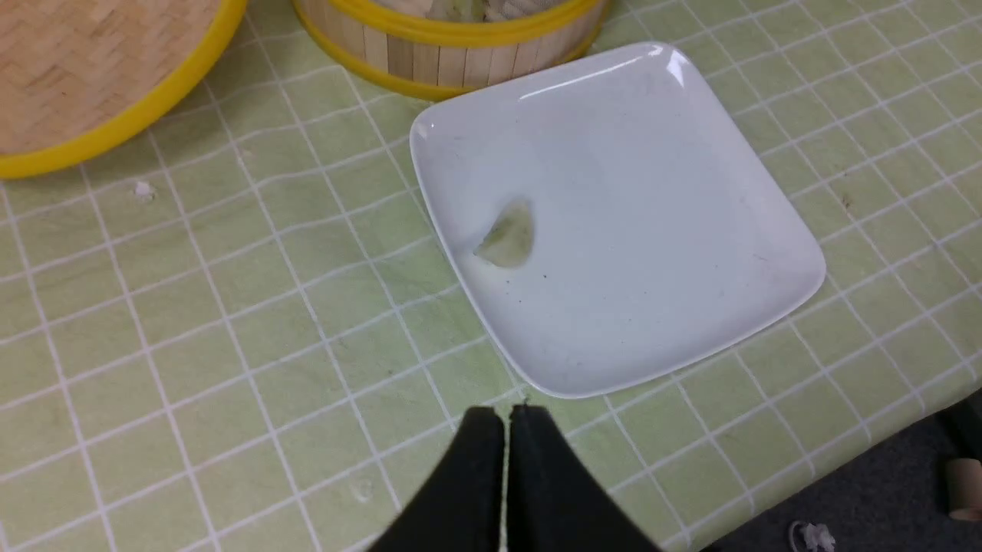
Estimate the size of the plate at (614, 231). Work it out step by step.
Real size ≈ 23.8 cm
Edge pixels: (543, 70), (689, 364)
Apparent size = sqrt((689 - 543)^2 + (364 - 70)^2) = 328 px
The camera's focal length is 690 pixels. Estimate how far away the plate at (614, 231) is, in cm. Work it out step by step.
Distance = focal length * real size / apparent size = 690 * 23.8 / 328 = 50.1 cm
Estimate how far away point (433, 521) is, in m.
0.080
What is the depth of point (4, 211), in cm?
44.2
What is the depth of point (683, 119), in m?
0.524
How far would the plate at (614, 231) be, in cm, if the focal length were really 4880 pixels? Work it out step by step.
Distance = focal length * real size / apparent size = 4880 * 23.8 / 328 = 354.1 cm
